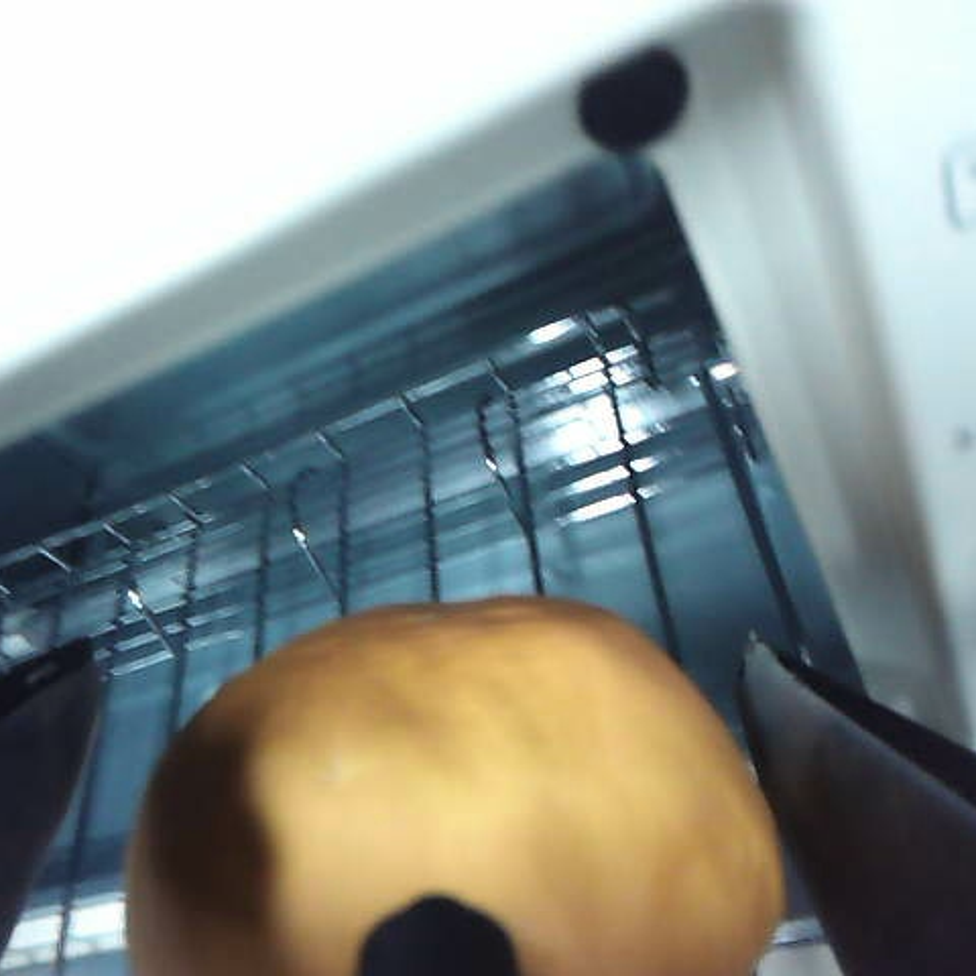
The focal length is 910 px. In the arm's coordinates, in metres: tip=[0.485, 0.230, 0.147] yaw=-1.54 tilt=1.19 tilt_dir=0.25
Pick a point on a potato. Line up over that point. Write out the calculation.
Potato: pixel (458, 794)
Going straight down, the gripper lands at: (422, 662)
Error right in the picture ≈ 0.014 m
Error up in the picture ≈ -0.031 m
Picture right, in the arm's axes = (cos(yaw), sin(yaw)) = (cos(-1.54), sin(-1.54)) = (0.031, -1.000)
Picture up, in the arm's axes = (-sin(yaw), cos(yaw)) = (1.000, 0.031)
Move = error right × picture right + error up × picture up = 0.014 × (0.031, -1.000) + (-0.031) × (1.000, 0.031) = (-0.031, -0.015) m
Target = tip + move = (0.485, 0.230) + (-0.031, -0.015) = (0.454, 0.215) m
Length of the move = √((-0.031)² + (-0.015)²) = 0.034 m
Lined up to begin with (within 0.02 m)? 0.034 ≥ 0.02, so no
